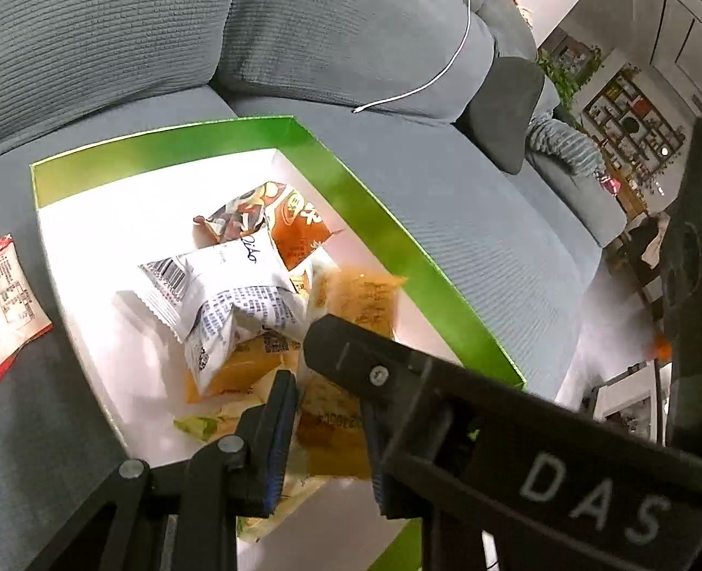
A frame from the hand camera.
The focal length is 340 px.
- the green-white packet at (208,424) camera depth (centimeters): 12.5
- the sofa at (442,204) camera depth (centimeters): 45.1
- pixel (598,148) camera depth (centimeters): 103.5
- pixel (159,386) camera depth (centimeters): 15.4
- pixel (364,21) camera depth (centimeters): 35.8
